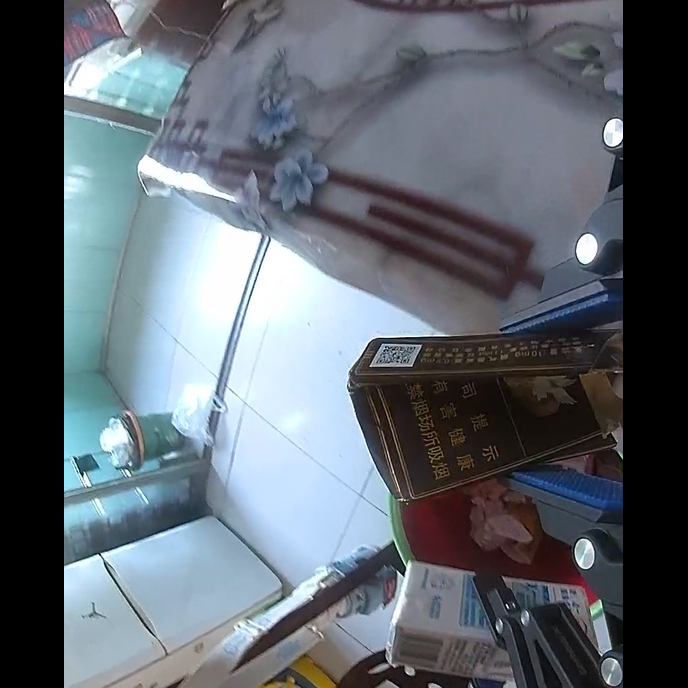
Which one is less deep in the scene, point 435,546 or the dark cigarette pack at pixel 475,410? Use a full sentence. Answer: When point 435,546 and the dark cigarette pack at pixel 475,410 are compared by distance to the camera, the closer is the dark cigarette pack at pixel 475,410.
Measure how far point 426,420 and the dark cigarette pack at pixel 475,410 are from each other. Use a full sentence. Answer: From point 426,420 to the dark cigarette pack at pixel 475,410 it is 1.4 centimetres.
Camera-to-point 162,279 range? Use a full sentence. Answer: The distance between the lens and point 162,279 is 195.1 centimetres.
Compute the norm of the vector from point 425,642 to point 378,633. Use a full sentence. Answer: The distance separating point 425,642 and point 378,633 is roughly 131.3 centimetres.
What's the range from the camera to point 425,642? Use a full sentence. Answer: Seen from the camera, point 425,642 lies at a depth of 15.3 centimetres.
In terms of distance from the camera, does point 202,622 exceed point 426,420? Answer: yes
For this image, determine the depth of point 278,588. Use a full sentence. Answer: From the lens, point 278,588 is about 138.3 centimetres away.
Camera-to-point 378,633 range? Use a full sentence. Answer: The depth at point 378,633 is 114.2 centimetres.
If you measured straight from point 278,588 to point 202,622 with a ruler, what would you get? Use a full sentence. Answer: In the real scene, point 278,588 and point 202,622 are separated by 37.4 centimetres, point to point.
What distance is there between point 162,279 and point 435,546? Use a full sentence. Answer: Measured in 3D, the distance from point 162,279 to point 435,546 is 198.2 centimetres.
